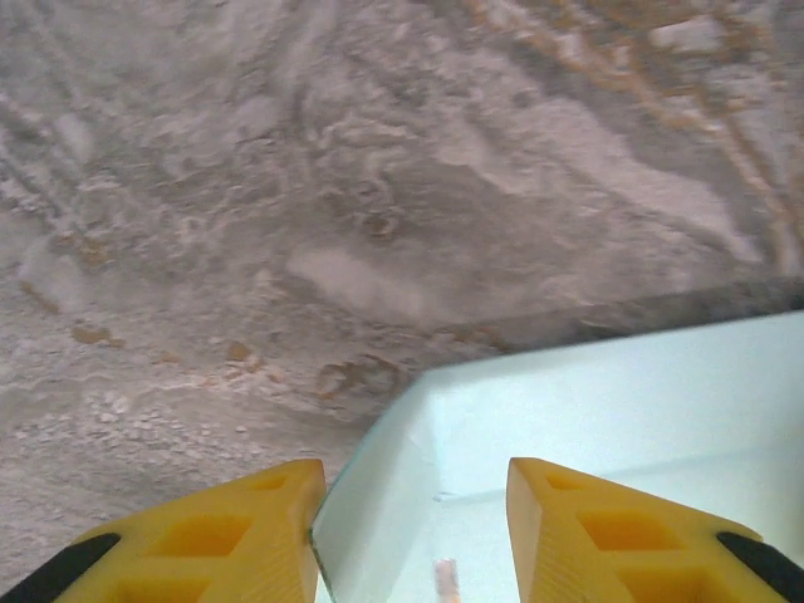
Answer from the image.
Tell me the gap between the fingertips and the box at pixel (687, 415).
~81mm.
